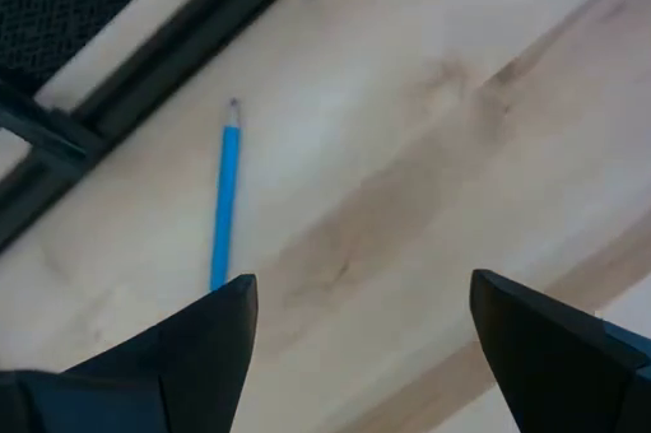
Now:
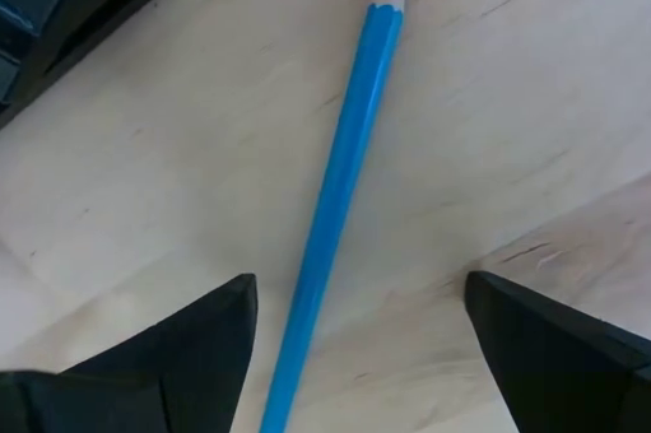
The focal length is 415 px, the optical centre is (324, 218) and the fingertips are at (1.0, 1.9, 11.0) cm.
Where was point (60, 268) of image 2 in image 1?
[88, 275]
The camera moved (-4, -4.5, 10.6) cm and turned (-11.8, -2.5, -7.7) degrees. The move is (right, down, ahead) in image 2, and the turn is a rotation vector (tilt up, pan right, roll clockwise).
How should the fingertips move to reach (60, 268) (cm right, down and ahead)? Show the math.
Same point in image 1: (88, 275)
Lens distortion: small
Corrected for the turn = (88, 275) rotated by (11.8, 2.5, 7.7) degrees = (112, 159)
Disparity in y = 159 - 268 = -109 px
Pixels from centre = 159 - 218 = -59 px
Depth = (focal length * move down - pixels from centre * move ahead) / disparity = (415 * (-4.5) - (-59) * 10.6) / (-109) = (-1867.5 - (-625.4)) / (-109) = -1242.1 / (-109) = 11.4 cm
Right of the camera = (x - centre x) * depth / focal length = (60 - 324) * 11.4 / 415 = -7.3 cm
Down from the camera = (y - centre y) * depth / focal length = (268 - 218) * 11.4 / 415 = 1.4 cm
Offset = (right, down, depth) - fingertips = (-7.3, 1.4, 11.4) - (1.0, 1.9, 11.0) = (-8.3, -0.5, 0.4) cm
Would the fingertips close on that exact spot? no
